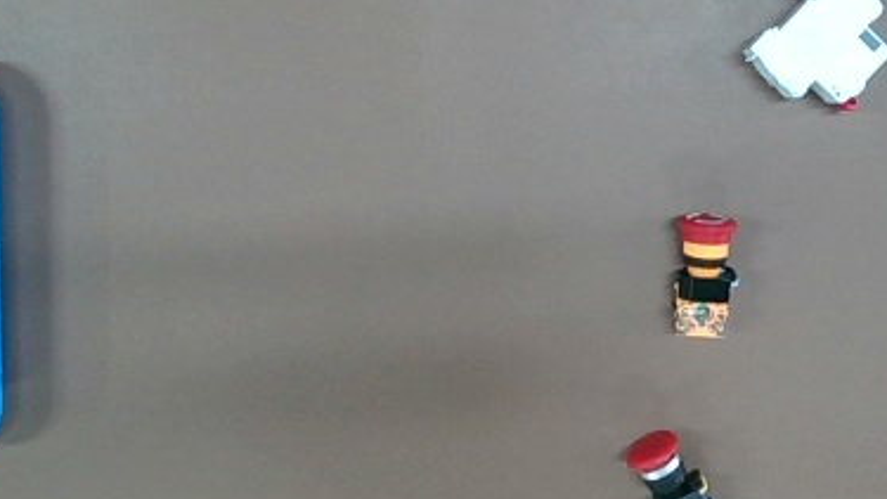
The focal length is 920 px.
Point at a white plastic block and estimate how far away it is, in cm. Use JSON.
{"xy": [824, 39], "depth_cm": 56.0}
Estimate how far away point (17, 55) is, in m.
0.607
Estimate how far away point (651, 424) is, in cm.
63.1
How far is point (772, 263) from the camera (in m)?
0.614
